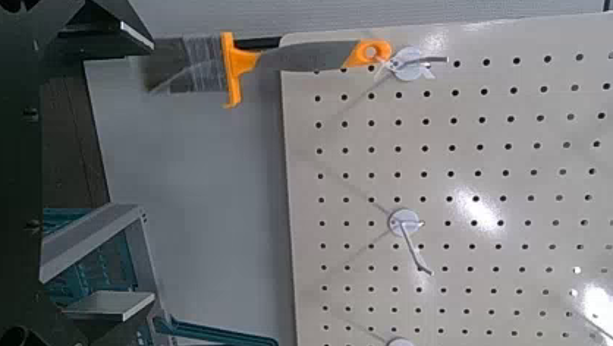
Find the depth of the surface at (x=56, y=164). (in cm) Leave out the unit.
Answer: 38.3
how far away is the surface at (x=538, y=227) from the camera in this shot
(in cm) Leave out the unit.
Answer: 35.0
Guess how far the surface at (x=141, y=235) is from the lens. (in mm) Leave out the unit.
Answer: 279
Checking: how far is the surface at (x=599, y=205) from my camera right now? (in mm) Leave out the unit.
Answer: 337
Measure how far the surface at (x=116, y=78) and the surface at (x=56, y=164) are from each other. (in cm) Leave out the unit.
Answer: 12.7
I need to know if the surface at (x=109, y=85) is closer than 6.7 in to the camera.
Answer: no
